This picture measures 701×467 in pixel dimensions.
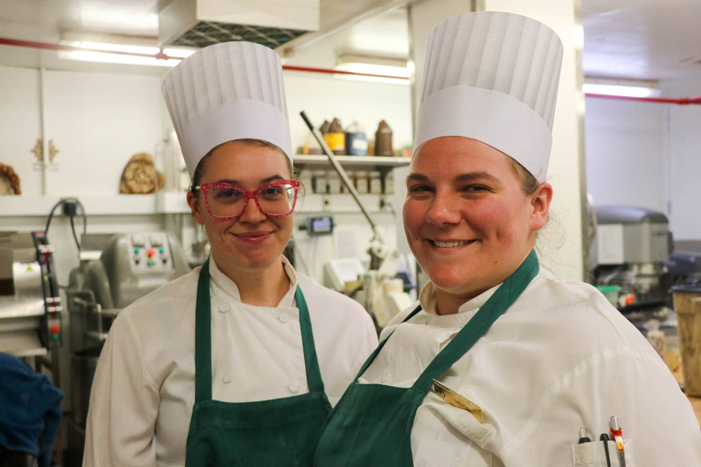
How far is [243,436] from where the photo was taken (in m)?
1.47

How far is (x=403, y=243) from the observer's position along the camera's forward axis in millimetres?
3916

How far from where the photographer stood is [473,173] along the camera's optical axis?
1.11m

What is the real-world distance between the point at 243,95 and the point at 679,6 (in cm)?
397

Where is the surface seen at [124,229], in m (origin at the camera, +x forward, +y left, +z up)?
(5.86, 1.98, 0.04)

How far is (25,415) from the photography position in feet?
9.11

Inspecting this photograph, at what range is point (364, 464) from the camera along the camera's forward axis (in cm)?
117

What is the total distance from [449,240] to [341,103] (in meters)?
5.33

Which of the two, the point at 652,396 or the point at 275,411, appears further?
the point at 275,411

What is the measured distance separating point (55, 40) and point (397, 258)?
2.91 m

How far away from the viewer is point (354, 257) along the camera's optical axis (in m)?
6.32

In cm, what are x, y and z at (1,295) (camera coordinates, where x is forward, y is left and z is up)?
(425, 221, -39)

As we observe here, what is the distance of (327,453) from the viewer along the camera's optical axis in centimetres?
127

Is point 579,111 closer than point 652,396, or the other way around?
point 652,396

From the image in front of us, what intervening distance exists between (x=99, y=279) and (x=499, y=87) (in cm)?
387

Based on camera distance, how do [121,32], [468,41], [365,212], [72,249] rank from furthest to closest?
[72,249], [121,32], [365,212], [468,41]

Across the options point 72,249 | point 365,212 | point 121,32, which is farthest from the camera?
point 72,249

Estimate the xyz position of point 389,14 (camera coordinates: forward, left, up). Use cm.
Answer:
(431, -25, 141)

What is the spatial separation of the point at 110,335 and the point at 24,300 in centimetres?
315

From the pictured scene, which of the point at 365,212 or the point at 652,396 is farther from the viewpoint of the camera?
the point at 365,212

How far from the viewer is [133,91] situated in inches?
230

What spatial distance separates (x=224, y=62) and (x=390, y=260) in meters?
2.53

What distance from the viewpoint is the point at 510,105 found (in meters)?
1.21
